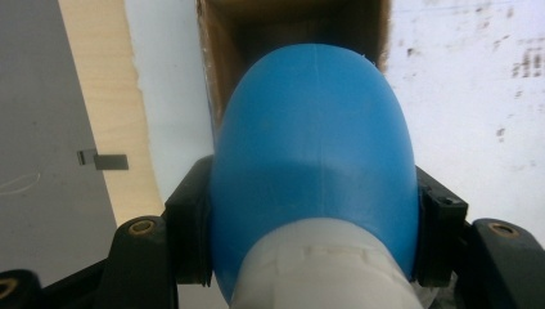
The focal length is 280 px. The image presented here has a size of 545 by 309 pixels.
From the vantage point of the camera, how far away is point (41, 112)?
3.417 ft

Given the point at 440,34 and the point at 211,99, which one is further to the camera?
the point at 440,34

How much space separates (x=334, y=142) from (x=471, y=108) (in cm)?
32.3

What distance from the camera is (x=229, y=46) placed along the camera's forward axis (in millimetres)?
208

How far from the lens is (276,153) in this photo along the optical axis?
0.072 m

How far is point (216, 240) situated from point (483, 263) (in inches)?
2.56

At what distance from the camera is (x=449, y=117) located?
1.038 feet

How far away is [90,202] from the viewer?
1.141m

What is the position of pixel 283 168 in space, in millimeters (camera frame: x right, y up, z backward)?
(3, -4, -71)

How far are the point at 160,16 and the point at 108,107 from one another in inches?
5.18

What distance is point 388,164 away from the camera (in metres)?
0.075

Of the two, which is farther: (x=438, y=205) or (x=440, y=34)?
(x=440, y=34)

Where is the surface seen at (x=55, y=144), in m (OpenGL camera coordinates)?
(-0.839, 0.036, -1.074)

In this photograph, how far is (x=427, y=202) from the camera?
0.262 ft

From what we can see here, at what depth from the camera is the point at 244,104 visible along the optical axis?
0.081m

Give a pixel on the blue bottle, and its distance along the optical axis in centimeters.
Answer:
[315,155], 7.0 centimeters

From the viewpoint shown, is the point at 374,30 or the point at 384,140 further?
the point at 374,30

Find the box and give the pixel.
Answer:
(283, 26)

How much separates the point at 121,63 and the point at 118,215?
0.694 ft
